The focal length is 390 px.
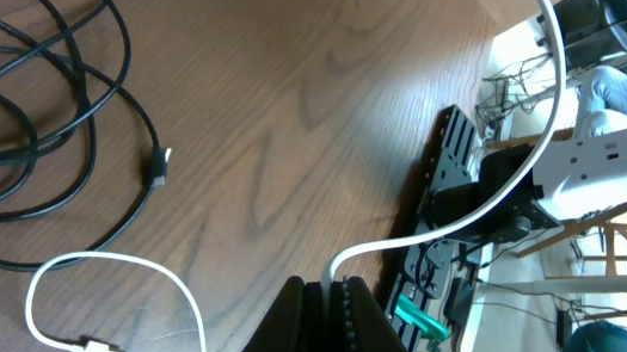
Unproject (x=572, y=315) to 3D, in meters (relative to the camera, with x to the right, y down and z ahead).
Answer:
(1.402, 0.756, 2.062)

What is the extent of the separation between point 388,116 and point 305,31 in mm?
157

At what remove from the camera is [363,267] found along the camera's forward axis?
1.416ft

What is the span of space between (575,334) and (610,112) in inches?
39.86

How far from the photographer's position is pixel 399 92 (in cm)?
55.2

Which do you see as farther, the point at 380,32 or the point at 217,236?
the point at 380,32

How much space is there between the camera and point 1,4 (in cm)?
29.1

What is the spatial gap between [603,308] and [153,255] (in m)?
2.621

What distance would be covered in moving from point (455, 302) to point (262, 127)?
1.509 m

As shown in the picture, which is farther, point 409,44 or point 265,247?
point 409,44

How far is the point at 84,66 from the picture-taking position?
0.309 metres

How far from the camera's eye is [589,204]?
1.102 ft

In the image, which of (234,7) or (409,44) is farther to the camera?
(409,44)

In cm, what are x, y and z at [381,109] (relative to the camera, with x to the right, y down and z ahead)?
(9.2, -9.0, 51.9)

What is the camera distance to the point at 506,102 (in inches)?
99.75

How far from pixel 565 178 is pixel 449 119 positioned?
0.854ft

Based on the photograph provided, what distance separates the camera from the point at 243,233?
0.359 meters

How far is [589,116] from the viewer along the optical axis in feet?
5.110

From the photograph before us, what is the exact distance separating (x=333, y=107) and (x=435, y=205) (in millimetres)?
171

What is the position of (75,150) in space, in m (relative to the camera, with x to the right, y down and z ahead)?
(-0.179, -0.019, 0.296)

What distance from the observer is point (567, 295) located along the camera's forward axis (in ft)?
6.837

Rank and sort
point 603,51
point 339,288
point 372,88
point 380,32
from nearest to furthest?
point 339,288 < point 372,88 < point 380,32 < point 603,51

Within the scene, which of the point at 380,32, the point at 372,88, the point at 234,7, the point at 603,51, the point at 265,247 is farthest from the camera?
the point at 603,51
